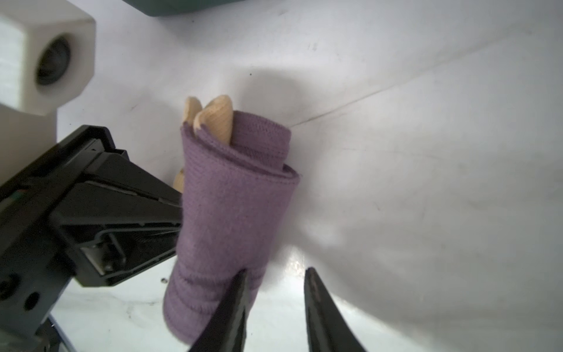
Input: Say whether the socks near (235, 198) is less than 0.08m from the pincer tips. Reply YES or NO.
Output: YES
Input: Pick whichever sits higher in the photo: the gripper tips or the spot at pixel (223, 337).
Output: the gripper tips
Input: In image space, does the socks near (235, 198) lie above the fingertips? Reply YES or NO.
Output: YES
